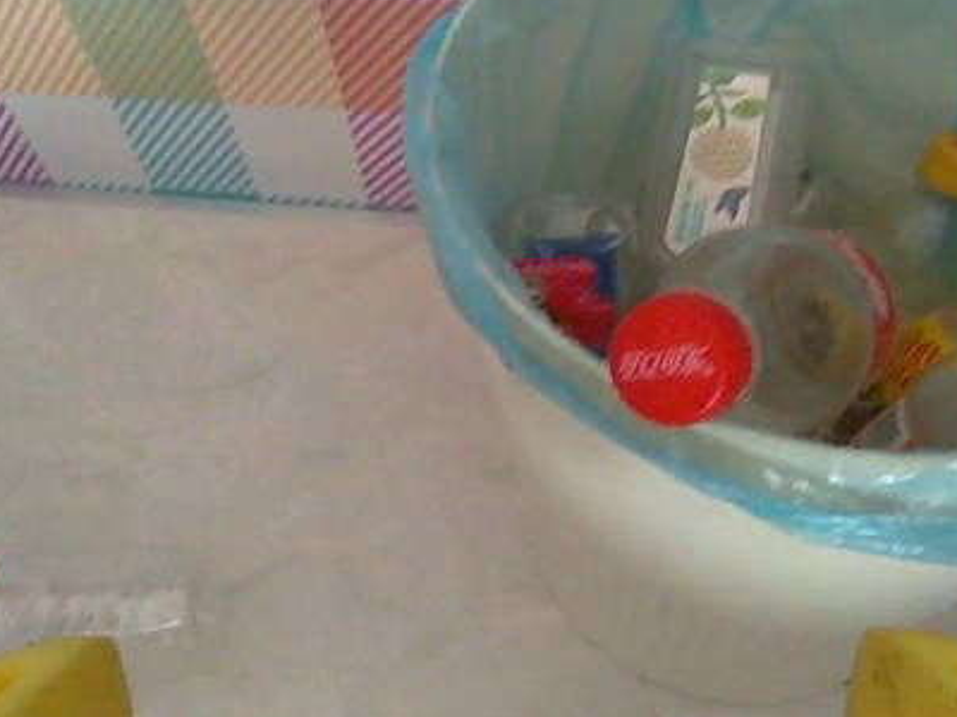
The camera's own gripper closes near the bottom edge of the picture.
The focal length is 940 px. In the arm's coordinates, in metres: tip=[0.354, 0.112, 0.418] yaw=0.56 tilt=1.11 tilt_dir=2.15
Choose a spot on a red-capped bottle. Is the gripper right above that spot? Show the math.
Red-capped bottle: at (685, 354)
Where the gripper would land: below the picture
Error right in the picture ≈ 0.040 m
Error up in the picture ≈ 0.090 m
Picture right, in the arm's axes = (cos(yaw), sin(yaw)) = (cos(0.56), sin(0.56)) = (0.847, 0.531)
Picture up, in the arm's axes = (-sin(yaw), cos(yaw)) = (-0.531, 0.847)
Move = error right × picture right + error up × picture up = 0.040 × (0.847, 0.531) + 0.090 × (-0.531, 0.847) = (-0.014, 0.097) m
Target = tip + move = (0.354, 0.112) + (-0.014, 0.097) = (0.340, 0.209) m
Length of the move = √((-0.014)² + 0.097²) = 0.098 m
Lined up (within 0.02 m)? 0.098 ≥ 0.02, so no
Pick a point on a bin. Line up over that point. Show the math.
Bin: at (675, 565)
Where the gripper would land: below the picture
Error right in the picture ≈ 0.054 m
Error up in the picture ≈ 0.101 m
Picture right, in the arm's axes = (cos(yaw), sin(yaw)) = (cos(0.56), sin(0.56)) = (0.847, 0.531)
Picture up, in the arm's axes = (-sin(yaw), cos(yaw)) = (-0.531, 0.847)
Move = error right × picture right + error up × picture up = 0.054 × (0.847, 0.531) + 0.101 × (-0.531, 0.847) = (-0.008, 0.114) m
Target = tip + move = (0.354, 0.112) + (-0.008, 0.114) = (0.346, 0.226) m
Length of the move = √((-0.008)² + 0.114²) = 0.114 m
Lined up before moving (within 0.02 m)? 0.114 ≥ 0.02, so no
